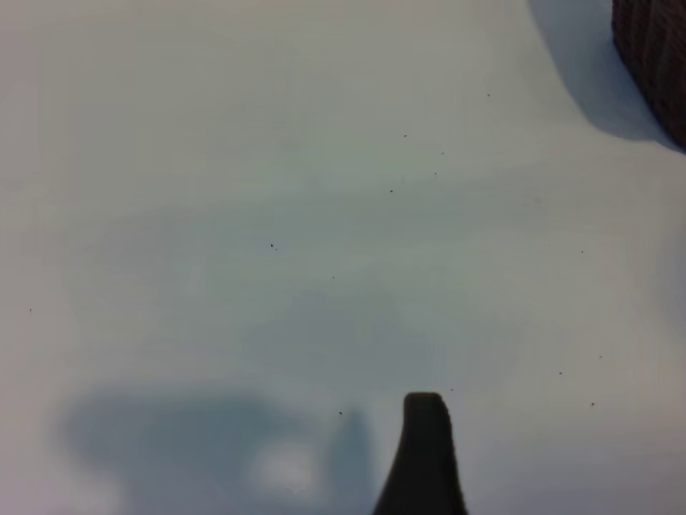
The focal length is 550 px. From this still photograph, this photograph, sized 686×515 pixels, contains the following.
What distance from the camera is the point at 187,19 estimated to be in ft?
1.61

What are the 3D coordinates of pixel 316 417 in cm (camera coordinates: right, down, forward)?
(-1.8, 9.3, 29.4)

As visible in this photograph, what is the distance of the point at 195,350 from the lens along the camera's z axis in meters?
0.32

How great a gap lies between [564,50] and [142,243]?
37.2 cm

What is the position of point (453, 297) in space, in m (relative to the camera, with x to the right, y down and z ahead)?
(0.063, 0.033, 0.336)

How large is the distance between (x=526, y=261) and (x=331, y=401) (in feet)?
0.49

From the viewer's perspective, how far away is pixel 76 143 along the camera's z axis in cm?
40.8

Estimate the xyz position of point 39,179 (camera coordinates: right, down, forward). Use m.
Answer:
(-0.216, -0.044, 0.388)

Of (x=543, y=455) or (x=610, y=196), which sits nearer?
(x=543, y=455)

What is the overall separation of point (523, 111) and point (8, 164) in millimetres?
380

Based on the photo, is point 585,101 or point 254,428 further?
point 585,101

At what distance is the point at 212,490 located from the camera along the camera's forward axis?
274mm

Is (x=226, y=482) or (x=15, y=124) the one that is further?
(x=15, y=124)

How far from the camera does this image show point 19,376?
1.009ft

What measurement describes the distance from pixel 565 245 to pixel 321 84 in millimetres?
225

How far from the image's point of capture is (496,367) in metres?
0.31

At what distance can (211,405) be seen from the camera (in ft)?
0.98

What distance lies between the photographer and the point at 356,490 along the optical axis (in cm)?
27.4

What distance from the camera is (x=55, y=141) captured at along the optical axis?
1.340 ft

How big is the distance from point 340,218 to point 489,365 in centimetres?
13.4

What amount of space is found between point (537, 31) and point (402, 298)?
0.30m
